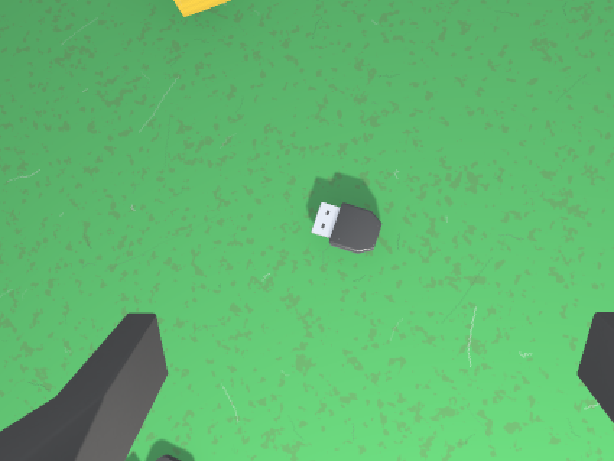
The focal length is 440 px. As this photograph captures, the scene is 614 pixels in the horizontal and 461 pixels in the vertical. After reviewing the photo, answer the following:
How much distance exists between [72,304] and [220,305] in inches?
2.79

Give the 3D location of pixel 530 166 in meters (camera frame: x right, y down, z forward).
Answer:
(0.098, -0.028, 0.190)

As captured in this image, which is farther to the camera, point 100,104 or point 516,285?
point 100,104

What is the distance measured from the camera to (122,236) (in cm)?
21.1

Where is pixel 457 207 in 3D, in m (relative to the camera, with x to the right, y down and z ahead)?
(0.066, -0.010, 0.191)

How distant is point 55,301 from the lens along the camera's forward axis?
0.209 m

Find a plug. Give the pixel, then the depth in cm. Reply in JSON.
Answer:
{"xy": [347, 227], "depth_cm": 18.8}

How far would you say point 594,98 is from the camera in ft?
0.627

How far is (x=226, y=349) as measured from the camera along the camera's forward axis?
0.193m

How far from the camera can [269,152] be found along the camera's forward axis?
0.208m

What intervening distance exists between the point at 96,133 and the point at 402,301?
0.169 metres

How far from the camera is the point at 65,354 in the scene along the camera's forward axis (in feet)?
0.667

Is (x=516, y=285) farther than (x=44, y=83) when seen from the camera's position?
No

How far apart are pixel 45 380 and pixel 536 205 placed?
233 mm

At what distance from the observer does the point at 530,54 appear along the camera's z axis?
19.9cm

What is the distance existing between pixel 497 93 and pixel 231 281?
0.148m

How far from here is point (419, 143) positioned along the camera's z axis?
0.199 meters
